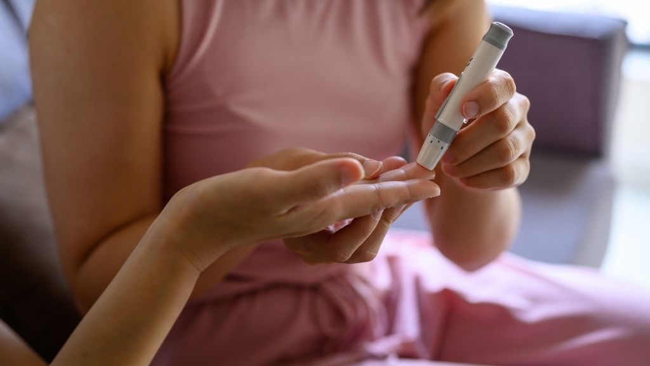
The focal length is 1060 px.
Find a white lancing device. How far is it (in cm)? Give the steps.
Position in the image: (460, 90)
Opposite edges: (423, 166), (503, 24)
Size in the image = sqrt((503 - 423)^2 + (166 - 24)^2) = 163 px
Actual size ≈ 9.7 cm
Distance = focal length * actual size / size in the image = 1060 * 9.7 / 163 = 63.1 cm
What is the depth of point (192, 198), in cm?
57.7
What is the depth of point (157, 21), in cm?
71.8
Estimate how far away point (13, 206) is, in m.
0.84
